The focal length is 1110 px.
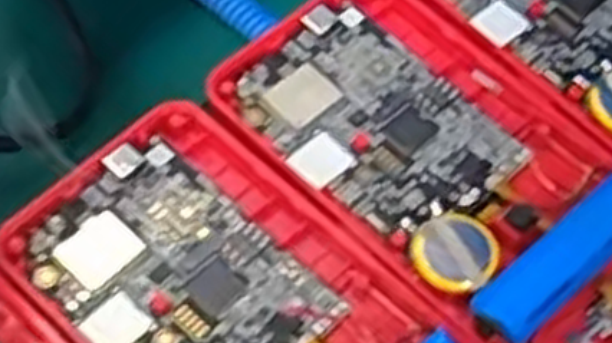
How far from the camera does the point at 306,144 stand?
0.277 metres

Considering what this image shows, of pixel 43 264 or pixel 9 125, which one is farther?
pixel 9 125

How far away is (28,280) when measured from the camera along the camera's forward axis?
0.254 meters

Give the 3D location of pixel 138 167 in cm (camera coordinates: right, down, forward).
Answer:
(-4.1, -0.1, 27.1)

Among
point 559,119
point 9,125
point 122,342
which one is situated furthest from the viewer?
point 9,125

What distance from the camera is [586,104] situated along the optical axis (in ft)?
0.933

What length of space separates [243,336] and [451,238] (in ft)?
0.179

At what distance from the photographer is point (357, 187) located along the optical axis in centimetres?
27.1

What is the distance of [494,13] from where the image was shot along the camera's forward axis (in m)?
0.302

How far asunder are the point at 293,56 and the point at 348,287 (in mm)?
68

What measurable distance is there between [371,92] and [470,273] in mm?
57

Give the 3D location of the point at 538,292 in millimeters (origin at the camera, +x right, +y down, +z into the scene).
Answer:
(52, 27, 249)

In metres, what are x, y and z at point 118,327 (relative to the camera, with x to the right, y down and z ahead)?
(-0.042, 0.035, 0.249)

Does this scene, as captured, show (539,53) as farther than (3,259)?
Yes

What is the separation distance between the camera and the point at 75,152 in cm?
35.0

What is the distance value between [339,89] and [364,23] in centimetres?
2.3

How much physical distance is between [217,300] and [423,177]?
60 millimetres

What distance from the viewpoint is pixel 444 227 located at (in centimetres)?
26.3

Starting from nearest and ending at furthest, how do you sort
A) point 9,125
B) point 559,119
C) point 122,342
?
point 122,342 < point 559,119 < point 9,125

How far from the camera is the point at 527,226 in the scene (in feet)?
0.853

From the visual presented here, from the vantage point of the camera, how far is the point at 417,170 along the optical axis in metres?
0.274

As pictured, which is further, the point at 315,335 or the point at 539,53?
the point at 539,53

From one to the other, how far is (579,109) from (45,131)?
164 millimetres
